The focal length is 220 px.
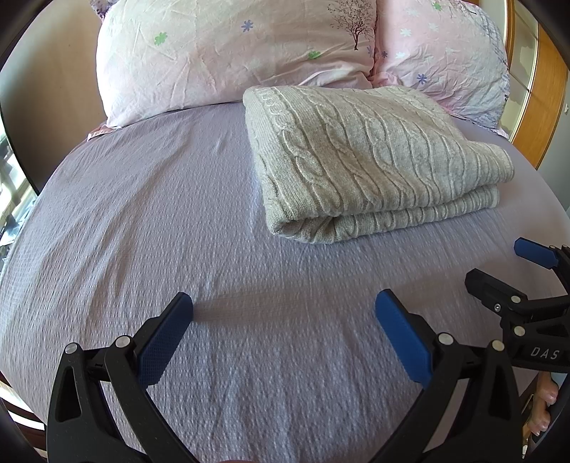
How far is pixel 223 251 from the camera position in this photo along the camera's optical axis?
0.471 feet

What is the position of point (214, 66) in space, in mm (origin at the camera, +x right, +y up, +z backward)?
(-110, 260, -259)

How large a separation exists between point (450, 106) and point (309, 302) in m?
0.560

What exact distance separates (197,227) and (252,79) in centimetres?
27.5

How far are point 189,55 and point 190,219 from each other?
287mm

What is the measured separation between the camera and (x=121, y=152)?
242 millimetres

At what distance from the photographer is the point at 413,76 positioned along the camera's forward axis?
0.308m

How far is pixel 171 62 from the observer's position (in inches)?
9.28

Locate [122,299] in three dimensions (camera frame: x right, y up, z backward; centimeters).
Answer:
(-11.6, -4.8, -11.9)

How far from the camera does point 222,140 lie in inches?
9.08

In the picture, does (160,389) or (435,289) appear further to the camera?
(435,289)

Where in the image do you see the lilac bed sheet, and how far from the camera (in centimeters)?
(143, 228), 16.0 centimeters

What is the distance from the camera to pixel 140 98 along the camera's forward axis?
0.886ft

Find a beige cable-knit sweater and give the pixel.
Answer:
[367,156]

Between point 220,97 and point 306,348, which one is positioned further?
point 220,97

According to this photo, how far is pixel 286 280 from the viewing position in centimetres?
13.1

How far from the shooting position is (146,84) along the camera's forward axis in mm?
255

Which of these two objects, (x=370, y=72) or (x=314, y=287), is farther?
(x=370, y=72)

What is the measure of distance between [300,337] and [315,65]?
0.385 metres
